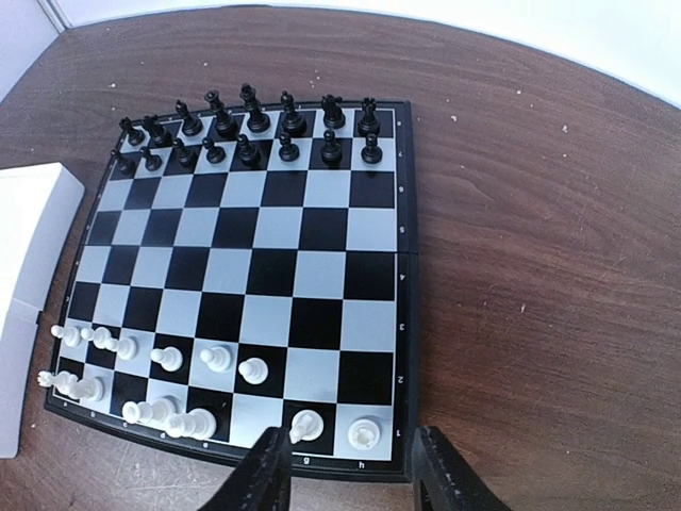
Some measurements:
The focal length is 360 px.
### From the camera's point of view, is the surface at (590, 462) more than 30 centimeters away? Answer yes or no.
no

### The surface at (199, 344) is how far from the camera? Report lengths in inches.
about 8.4 inches

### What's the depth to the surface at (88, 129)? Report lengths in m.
about 0.335 meters

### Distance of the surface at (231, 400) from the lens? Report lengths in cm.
about 19.9 centimeters

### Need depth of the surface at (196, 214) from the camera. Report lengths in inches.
about 9.9 inches

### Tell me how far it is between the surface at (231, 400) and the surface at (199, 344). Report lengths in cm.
about 4.2 centimeters

